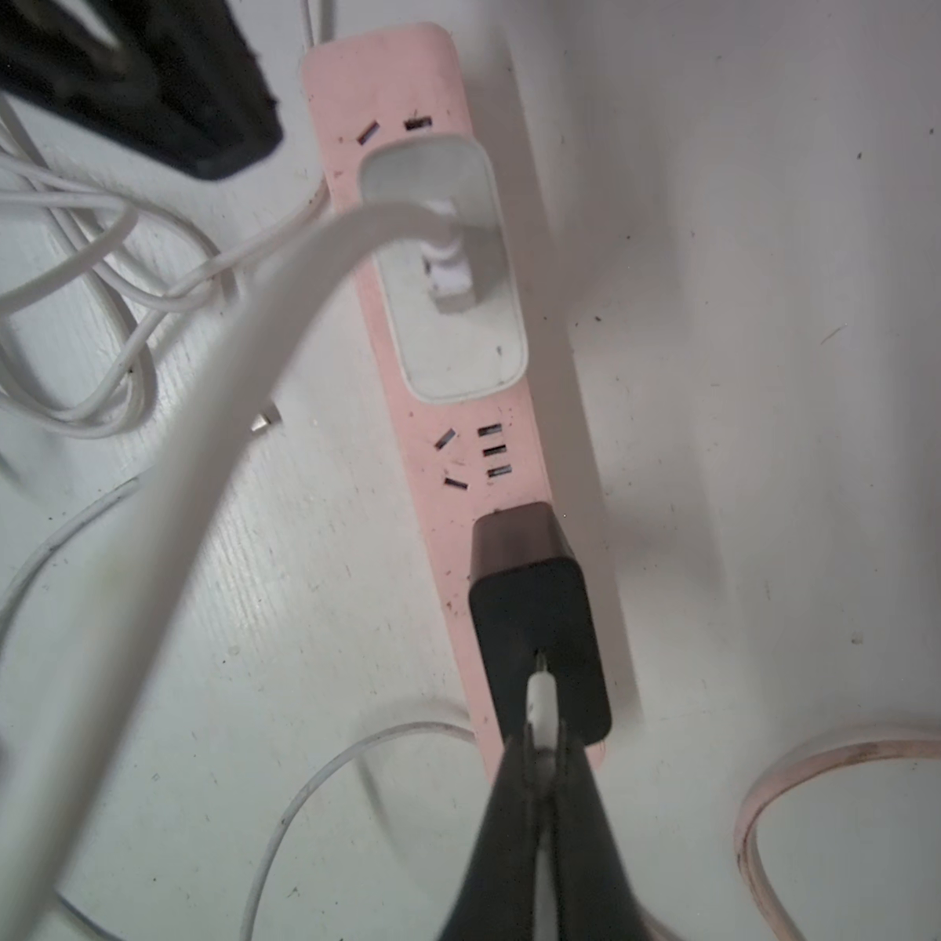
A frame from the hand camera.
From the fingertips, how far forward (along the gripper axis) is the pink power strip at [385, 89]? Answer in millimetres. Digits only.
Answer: 114
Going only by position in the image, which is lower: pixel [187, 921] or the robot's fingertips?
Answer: pixel [187, 921]
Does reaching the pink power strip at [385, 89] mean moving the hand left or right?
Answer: left
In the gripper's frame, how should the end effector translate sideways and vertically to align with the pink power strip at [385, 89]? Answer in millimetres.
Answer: left by 45 and up by 110
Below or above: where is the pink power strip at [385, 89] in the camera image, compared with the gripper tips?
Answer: above
